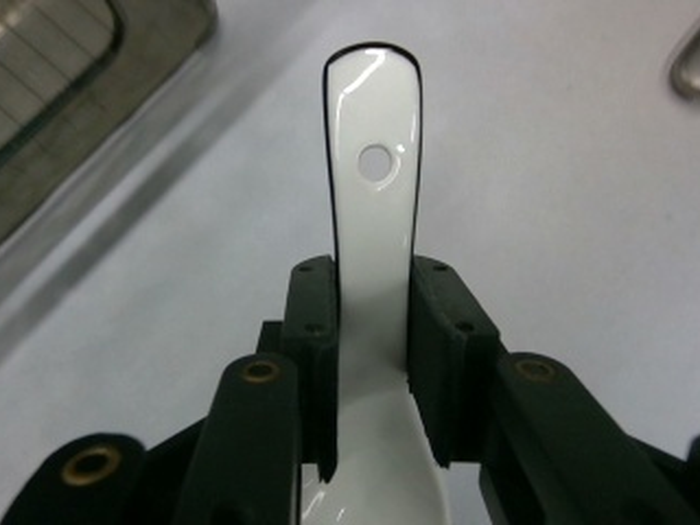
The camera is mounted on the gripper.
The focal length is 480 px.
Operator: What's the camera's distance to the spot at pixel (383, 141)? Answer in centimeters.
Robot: 8.2 centimeters
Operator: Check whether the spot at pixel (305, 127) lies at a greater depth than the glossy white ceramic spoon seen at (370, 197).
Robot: yes
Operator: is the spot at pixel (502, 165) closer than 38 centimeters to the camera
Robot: yes
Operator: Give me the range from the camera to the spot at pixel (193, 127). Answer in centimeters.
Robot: 14.8 centimeters
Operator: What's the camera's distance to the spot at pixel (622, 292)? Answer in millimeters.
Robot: 160 millimeters
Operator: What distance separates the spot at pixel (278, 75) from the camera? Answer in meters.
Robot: 0.154 meters
